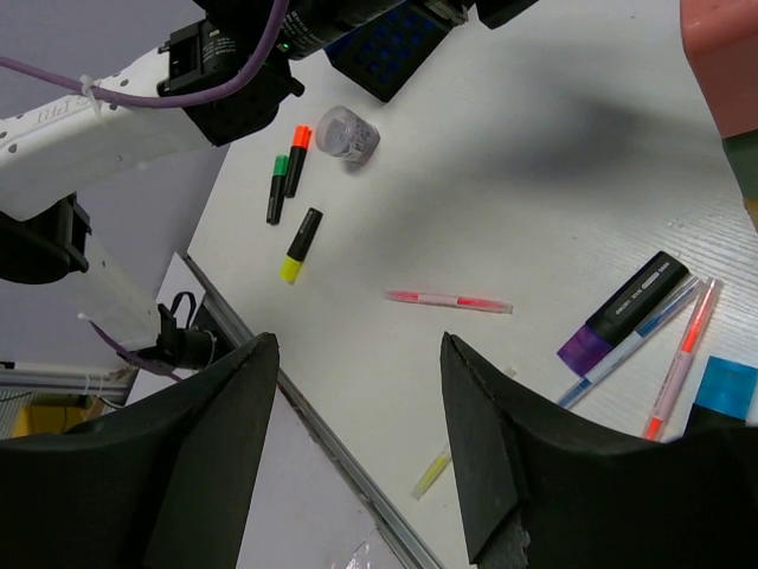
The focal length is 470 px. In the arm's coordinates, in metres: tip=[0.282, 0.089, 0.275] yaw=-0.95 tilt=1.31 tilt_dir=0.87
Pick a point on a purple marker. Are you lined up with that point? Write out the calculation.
Purple marker: at (617, 319)
Where the gripper would land if lowered vertically: (616, 400)
Gap right in the image ≈ 0.014 m
Gap up in the image ≈ 0.055 m
Image right, in the arm's axes = (cos(yaw), sin(yaw)) = (cos(-0.95), sin(-0.95)) = (0.582, -0.813)
Image up, in the arm's axes = (-sin(yaw), cos(yaw)) = (0.813, 0.582)
Move = gap right × image right + gap up × image up = 0.014 × (0.582, -0.813) + 0.055 × (0.813, 0.582) = (0.053, 0.021) m
Target = tip + move = (0.282, 0.089) + (0.053, 0.021) = (0.335, 0.110) m
Distance to move = √(0.053² + 0.021²) = 0.057 m
Lined up (within 0.02 m)? 0.057 ≥ 0.02, so no
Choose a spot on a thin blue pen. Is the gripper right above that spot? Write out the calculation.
Thin blue pen: at (685, 295)
Where the gripper would land if lowered vertically: (616, 400)
Gap right in the image ≈ 0.056 m
Gap up in the image ≈ 0.066 m
Image right, in the arm's axes = (cos(yaw), sin(yaw)) = (cos(-0.95), sin(-0.95)) = (0.582, -0.813)
Image up, in the arm's axes = (-sin(yaw), cos(yaw)) = (0.813, 0.582)
Move = gap right × image right + gap up × image up = 0.056 × (0.582, -0.813) + 0.066 × (0.813, 0.582) = (0.086, -0.007) m
Target = tip + move = (0.282, 0.089) + (0.086, -0.007) = (0.368, 0.082) m
Distance to move = √(0.086² + (-0.007)²) = 0.086 m
Lined up (within 0.02 m)? 0.086 ≥ 0.02, so no
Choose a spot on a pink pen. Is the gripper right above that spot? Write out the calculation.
Pink pen: at (482, 305)
Where the gripper would land if lowered vertically: (616, 400)
Gap right in the image ≈ -0.100 m
Gap up in the image ≈ 0.090 m
Image right, in the arm's axes = (cos(yaw), sin(yaw)) = (cos(-0.95), sin(-0.95)) = (0.582, -0.813)
Image up, in the arm's axes = (-sin(yaw), cos(yaw)) = (0.813, 0.582)
Move = gap right × image right + gap up × image up = -0.100 × (0.582, -0.813) + 0.090 × (0.813, 0.582) = (0.015, 0.134) m
Target = tip + move = (0.282, 0.089) + (0.015, 0.134) = (0.297, 0.223) m
Distance to move = √(0.015² + 0.134²) = 0.135 m
Lined up (within 0.02 m)? 0.135 ≥ 0.02, so no
